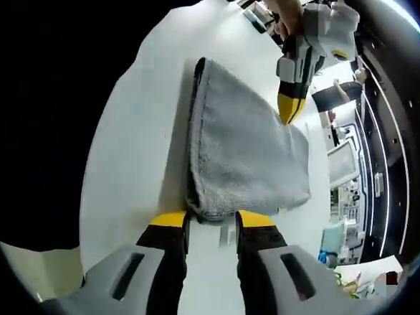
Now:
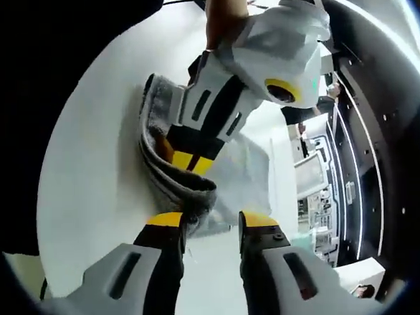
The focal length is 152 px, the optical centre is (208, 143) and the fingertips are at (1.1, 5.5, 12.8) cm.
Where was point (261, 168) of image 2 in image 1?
[302, 153]
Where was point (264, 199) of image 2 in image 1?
[305, 184]
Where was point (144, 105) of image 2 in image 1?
[198, 87]
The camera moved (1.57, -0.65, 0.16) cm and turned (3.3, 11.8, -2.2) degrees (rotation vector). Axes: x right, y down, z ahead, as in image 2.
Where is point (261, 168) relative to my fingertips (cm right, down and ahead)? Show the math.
Same point in image 1: (302, 153)
Lens distortion: too large to triangulate
Depth ≈ 34.5 cm
Right of the camera ≈ 12.7 cm
Down from the camera ≈ 6.0 cm
Offset = (right, down, depth) − fingertips = (12.7, 6.0, 34.5) − (1.1, 5.5, 12.8) = (11.6, 0.5, 21.7) cm
Would the fingertips close on that exact spot? no
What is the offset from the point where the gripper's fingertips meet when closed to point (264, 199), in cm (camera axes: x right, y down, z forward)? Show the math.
Same point in image 1: (305, 184)
Lens distortion: too large to triangulate
Depth ≈ 32.7 cm
Right of the camera ≈ 13.3 cm
Down from the camera ≈ 13.1 cm
Offset = (right, down, depth) − fingertips = (13.3, 13.1, 32.7) − (1.1, 5.5, 12.8) = (12.2, 7.6, 19.9) cm
Would the fingertips close on that exact spot? no
